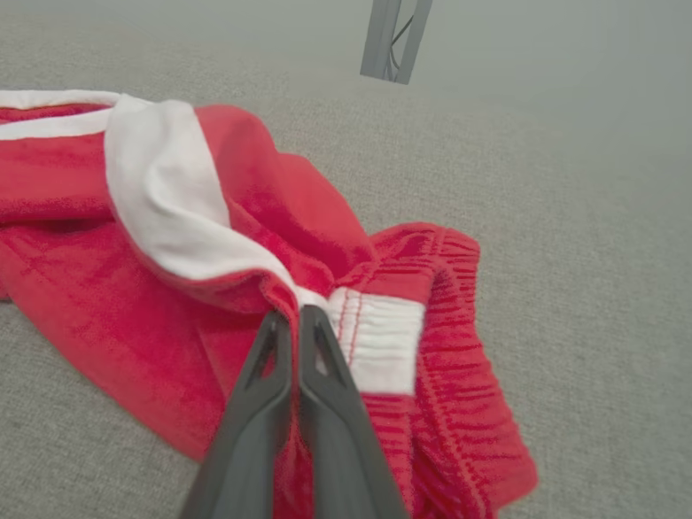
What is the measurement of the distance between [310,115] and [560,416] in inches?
8.13

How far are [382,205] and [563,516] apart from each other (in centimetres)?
14.1

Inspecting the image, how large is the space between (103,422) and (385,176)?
174 millimetres

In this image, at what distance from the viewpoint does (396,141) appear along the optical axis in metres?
0.268

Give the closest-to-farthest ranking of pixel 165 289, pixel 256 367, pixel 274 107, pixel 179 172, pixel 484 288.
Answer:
1. pixel 256 367
2. pixel 179 172
3. pixel 165 289
4. pixel 484 288
5. pixel 274 107

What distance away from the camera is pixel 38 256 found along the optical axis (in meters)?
0.133

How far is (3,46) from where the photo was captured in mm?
278

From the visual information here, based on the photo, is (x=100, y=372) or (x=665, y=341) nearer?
(x=100, y=372)

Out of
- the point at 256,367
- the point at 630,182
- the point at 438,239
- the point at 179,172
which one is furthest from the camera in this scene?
the point at 630,182

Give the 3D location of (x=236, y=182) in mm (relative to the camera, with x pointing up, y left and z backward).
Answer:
(23, 33, -127)

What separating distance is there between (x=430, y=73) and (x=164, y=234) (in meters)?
0.599

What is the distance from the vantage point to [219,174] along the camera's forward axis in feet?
0.411

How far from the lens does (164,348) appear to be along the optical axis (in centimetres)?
12.8

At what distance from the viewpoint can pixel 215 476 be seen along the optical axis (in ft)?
0.189

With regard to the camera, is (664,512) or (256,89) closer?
(664,512)

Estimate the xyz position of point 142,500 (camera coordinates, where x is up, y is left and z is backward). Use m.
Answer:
(-0.067, 0.056, -0.111)

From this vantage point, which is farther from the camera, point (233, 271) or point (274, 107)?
point (274, 107)

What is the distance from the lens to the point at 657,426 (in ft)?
0.536

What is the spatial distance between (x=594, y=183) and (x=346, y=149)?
0.490 feet

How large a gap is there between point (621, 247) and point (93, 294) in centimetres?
24.1

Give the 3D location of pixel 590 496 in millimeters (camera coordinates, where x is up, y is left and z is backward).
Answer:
(-73, -75, -140)

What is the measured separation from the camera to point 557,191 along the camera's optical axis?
0.263 metres

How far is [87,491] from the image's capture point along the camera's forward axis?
10.9cm
